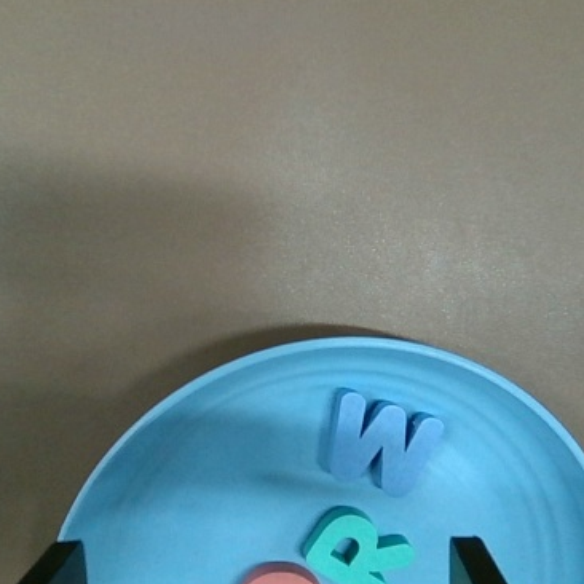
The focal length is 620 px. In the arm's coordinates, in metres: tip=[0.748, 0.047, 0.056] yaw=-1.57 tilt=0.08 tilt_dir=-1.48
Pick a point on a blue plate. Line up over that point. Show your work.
Blue plate: at (213, 490)
Where the gripper would land: (265, 477)
Error right in the image ~ -0.018 m
Error up in the image ~ -0.004 m
Image right, in the arm's axes = (cos(yaw), sin(yaw)) = (cos(-1.57), sin(-1.57)) = (0.001, -1.000)
Image up, in the arm's axes = (-sin(yaw), cos(yaw)) = (1.000, 0.001)
Move = error right * image right + error up * image up = -0.018 * (0.001, -1.000) + (-0.004) * (1.000, 0.001) = (-0.004, 0.018) m
Target = tip + move = (0.748, 0.047) + (-0.004, 0.018) = (0.744, 0.065) m
Distance to move = sqrt((-0.004)**2 + 0.018**2) = 0.018 m
Lined up before the move (within 0.02 m)? 0.018 < 0.02, so yes
